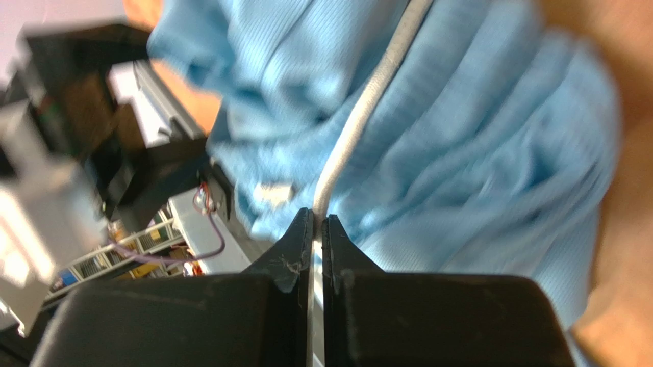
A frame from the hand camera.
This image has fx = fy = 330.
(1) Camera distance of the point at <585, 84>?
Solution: 9.7 centimeters or so.
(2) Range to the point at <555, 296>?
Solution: Looks like 12.6 centimeters.
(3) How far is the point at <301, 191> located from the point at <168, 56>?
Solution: I get 8.7 centimeters.
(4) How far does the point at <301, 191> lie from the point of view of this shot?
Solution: About 17.1 centimeters from the camera.
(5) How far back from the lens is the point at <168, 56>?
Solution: Maybe 14.3 centimeters.
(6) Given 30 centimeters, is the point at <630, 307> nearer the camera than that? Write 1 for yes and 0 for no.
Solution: 1
